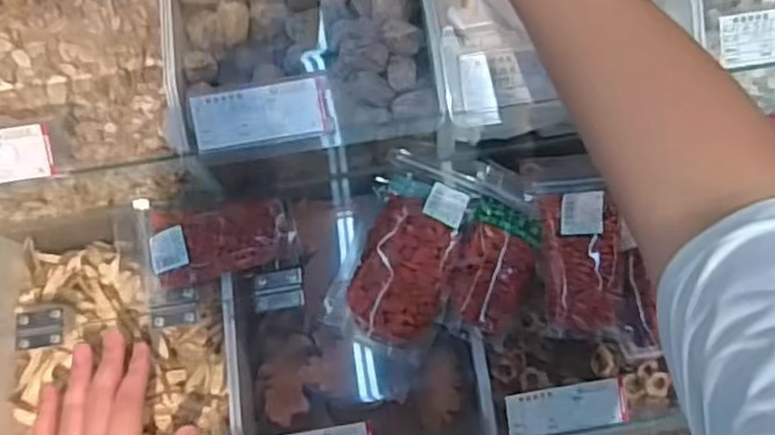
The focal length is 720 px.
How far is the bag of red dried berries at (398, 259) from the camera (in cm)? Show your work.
Edges: (433, 162), (381, 343)
True size ≈ 15.1 cm
Size in pixels = √((433 − 381)² + (343 − 162)²) = 188 px
Depth = focal length × true size / size in pixels = 720 × 15.1 / 188 = 57.8 cm
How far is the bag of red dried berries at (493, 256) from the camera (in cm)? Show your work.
Edges: (516, 205), (470, 326)
True size ≈ 10.5 cm
Size in pixels = √((516 − 470)² + (326 − 205)²) = 129 px
Depth = focal length × true size / size in pixels = 720 × 10.5 / 129 = 58.6 cm
